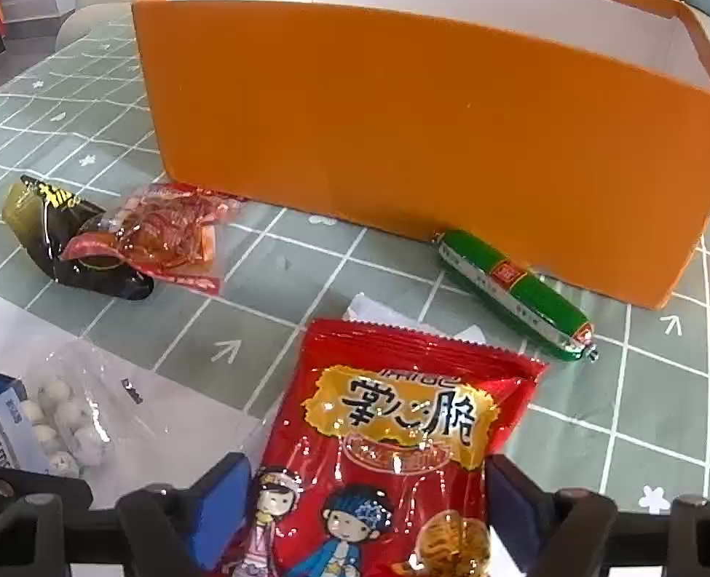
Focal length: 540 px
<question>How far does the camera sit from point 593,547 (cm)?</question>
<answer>6.9 centimetres.</answer>
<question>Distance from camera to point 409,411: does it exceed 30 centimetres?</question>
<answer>No.</answer>
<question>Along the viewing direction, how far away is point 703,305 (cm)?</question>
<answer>24.4 centimetres.</answer>
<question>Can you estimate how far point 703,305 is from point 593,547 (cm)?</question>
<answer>23.1 centimetres.</answer>
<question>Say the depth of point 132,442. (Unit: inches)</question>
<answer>7.7 inches.</answer>
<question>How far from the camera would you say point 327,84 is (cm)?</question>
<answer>22.8 centimetres.</answer>
